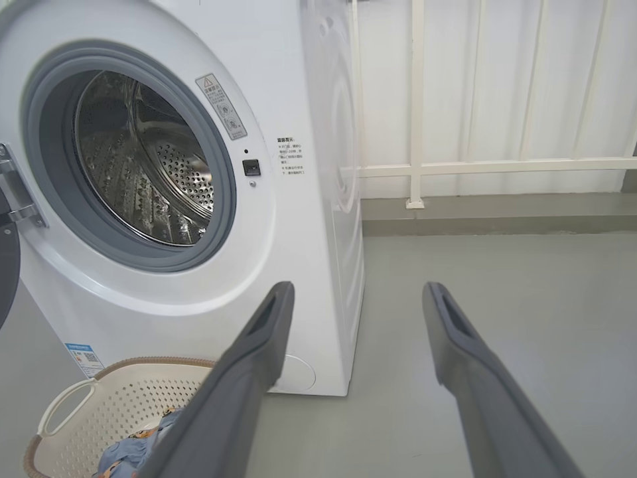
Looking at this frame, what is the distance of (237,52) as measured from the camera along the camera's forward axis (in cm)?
35.3

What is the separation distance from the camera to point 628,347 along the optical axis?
597mm

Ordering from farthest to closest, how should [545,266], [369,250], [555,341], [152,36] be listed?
1. [369,250]
2. [545,266]
3. [555,341]
4. [152,36]

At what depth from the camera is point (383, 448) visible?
1.677ft

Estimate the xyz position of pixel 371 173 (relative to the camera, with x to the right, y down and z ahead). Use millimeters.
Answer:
(190, -237, 1185)

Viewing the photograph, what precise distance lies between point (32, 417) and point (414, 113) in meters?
1.22

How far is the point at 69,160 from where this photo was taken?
0.53 metres

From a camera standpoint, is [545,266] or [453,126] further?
[453,126]

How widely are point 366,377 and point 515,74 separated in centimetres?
102.9

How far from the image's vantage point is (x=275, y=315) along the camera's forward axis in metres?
0.08

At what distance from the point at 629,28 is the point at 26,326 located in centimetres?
195.2

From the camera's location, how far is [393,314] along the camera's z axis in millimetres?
796

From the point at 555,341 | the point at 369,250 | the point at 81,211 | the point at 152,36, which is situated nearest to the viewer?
the point at 152,36

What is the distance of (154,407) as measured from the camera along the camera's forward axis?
24.24 inches

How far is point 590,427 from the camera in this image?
478mm

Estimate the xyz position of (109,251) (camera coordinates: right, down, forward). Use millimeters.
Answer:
(-332, 21, 548)

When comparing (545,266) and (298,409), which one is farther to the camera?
(545,266)

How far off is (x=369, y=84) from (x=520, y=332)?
34.19 inches

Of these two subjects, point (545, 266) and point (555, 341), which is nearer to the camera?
point (555, 341)

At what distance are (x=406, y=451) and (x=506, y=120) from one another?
1054 millimetres

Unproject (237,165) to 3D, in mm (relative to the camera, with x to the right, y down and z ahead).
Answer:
(-103, -94, 433)

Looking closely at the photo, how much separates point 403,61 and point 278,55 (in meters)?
0.84

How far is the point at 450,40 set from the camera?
1.00 meters
